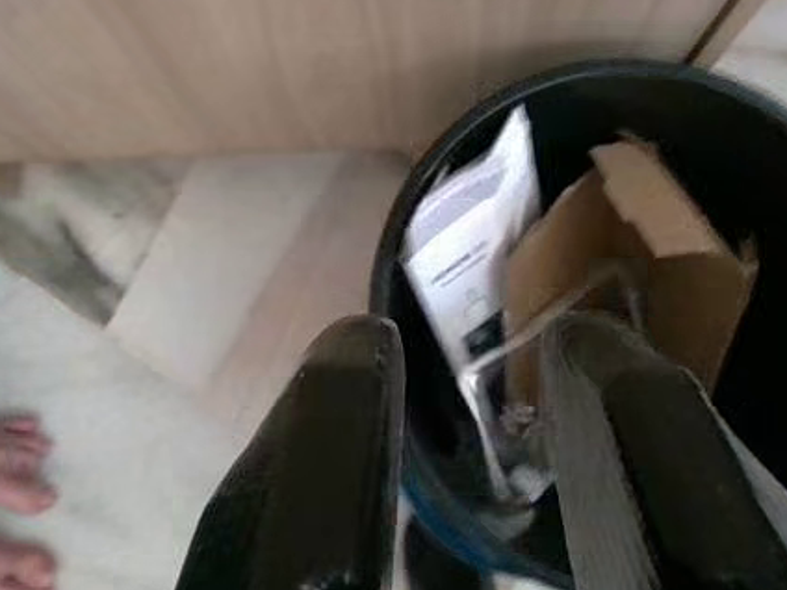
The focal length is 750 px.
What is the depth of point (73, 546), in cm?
66.0
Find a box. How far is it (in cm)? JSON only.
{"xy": [626, 212], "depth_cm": 43.4}
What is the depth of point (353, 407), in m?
0.071
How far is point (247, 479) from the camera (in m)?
0.065
